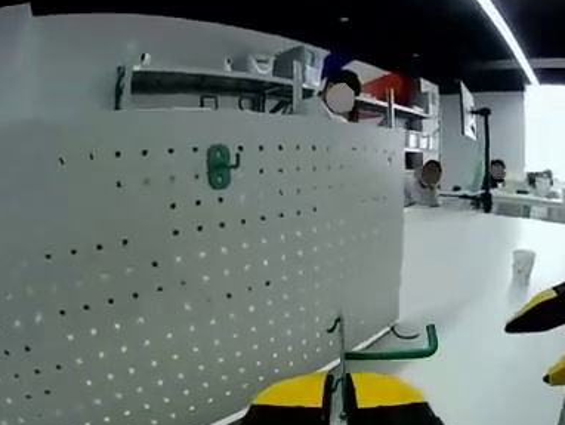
1. Checking: how far is the green mounted hook at (221, 163) from my camera right now?
0.308 metres
2. What distance separates the point at (90, 163) from the camera?
0.231 metres
3. Which is farther from the spot the photo was taken from, the point at (156, 419) or the point at (513, 83)?
the point at (513, 83)
4. Need to know the nearer one: the point at (172, 385) or the point at (394, 286).
the point at (172, 385)
5. Camera distance of the point at (496, 169)?
3.839 metres
6. The point at (161, 234) is how far from the camera?
0.280 metres
7. How far do you reckon the point at (513, 83) is from the green mounted hook at (221, 163)?
5.962 metres
